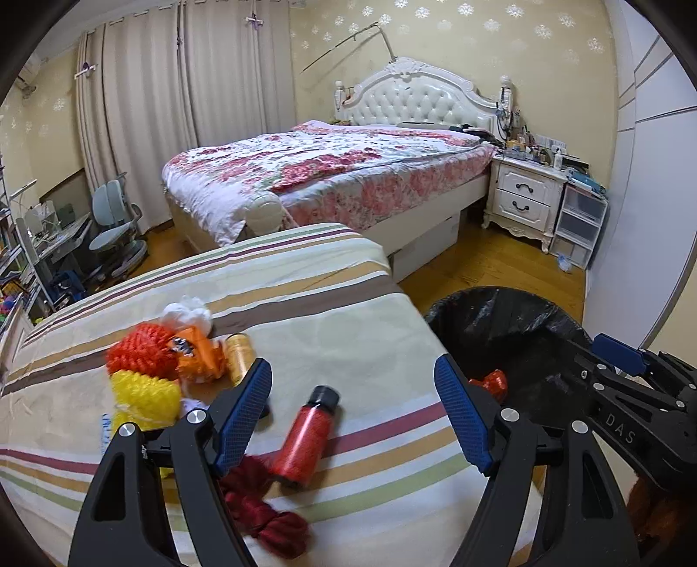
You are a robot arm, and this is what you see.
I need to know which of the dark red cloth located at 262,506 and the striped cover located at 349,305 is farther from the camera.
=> The striped cover
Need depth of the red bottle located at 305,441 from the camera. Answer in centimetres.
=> About 13.6 centimetres
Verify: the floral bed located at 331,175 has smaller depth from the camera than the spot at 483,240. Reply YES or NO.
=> YES
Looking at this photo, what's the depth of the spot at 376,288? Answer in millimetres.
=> About 277 millimetres
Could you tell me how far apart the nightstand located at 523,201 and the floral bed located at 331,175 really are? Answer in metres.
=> About 1.402 metres
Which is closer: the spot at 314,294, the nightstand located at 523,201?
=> The spot at 314,294
